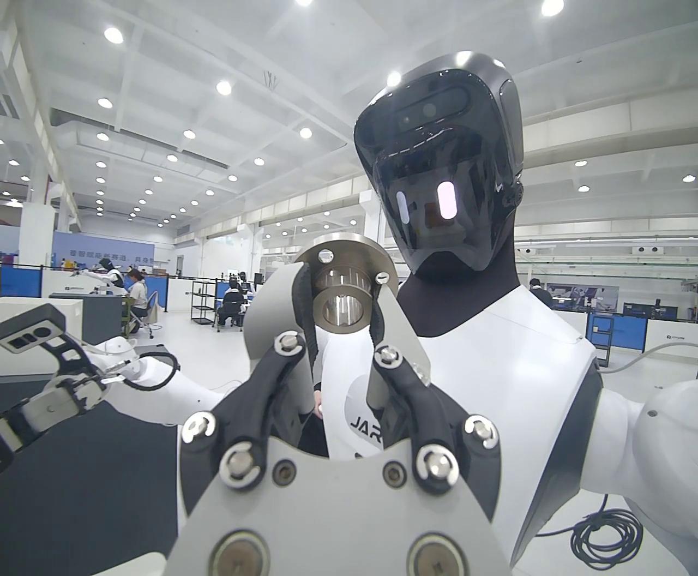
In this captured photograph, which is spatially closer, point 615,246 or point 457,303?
point 457,303

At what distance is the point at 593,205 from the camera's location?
19.814 feet

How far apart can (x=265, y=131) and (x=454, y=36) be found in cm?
400.9

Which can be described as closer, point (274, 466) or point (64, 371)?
point (274, 466)

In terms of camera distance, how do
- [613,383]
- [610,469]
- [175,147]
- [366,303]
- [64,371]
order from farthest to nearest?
1. [175,147]
2. [613,383]
3. [64,371]
4. [610,469]
5. [366,303]

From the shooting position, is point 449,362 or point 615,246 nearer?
point 449,362

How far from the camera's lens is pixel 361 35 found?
12.497ft

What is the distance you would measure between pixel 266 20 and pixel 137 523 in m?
5.580

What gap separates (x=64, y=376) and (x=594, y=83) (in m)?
7.125

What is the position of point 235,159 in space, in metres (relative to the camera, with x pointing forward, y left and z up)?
(6.646, 2.728, 3.459)

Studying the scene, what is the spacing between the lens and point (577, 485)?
215 mm

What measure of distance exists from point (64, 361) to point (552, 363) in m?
0.592

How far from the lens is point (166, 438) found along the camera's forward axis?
1.031 meters

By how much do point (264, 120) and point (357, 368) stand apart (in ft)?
21.518

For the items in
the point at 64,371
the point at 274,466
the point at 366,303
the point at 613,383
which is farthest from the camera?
the point at 613,383

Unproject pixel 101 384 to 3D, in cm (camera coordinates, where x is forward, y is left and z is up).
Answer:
(31.5, 30.5, -11.8)

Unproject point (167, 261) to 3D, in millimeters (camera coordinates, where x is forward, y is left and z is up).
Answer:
(7473, 5067, 900)

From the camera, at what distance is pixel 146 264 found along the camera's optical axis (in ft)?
22.531

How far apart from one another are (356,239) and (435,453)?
0.312ft

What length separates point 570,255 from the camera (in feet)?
22.227

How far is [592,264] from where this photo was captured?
6406mm

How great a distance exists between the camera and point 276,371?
0.083m

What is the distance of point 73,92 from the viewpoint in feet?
14.561
